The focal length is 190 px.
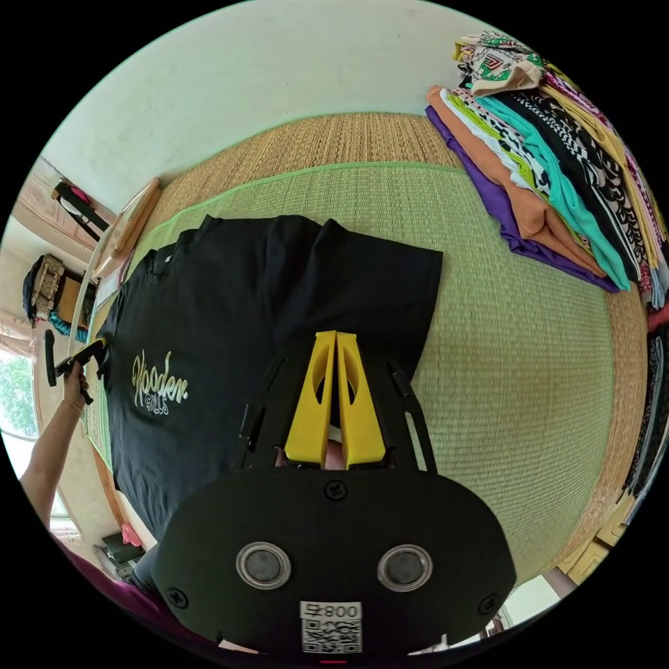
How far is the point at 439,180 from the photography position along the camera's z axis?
206mm

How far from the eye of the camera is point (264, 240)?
226 millimetres

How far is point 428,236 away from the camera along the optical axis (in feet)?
0.640

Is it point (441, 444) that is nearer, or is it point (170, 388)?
point (441, 444)

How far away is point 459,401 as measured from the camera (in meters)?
0.158

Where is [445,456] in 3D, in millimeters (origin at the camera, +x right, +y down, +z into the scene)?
(105, 112, 150)

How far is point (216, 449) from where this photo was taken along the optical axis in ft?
0.626

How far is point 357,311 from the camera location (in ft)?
0.626

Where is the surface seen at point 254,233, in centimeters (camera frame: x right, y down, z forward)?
(-11.2, -14.5, 23.2)

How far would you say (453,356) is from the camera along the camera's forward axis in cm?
16.8

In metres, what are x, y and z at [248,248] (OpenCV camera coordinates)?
(-0.117, -0.121, 0.228)

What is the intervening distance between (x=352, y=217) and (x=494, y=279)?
0.612 feet

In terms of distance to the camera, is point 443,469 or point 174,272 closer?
point 443,469

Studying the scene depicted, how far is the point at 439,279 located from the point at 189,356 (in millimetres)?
327

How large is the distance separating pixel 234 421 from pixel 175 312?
20.3 cm

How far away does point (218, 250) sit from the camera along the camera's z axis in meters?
0.241

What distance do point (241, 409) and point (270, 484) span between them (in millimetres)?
175

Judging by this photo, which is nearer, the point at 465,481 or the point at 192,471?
the point at 465,481

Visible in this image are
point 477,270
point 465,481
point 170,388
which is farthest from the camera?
point 170,388

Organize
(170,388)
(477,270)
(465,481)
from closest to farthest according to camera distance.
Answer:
(465,481) → (477,270) → (170,388)

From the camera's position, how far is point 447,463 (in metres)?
0.148

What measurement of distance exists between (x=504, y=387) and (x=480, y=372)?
0.034 m

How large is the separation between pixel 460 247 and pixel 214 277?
1.054 feet
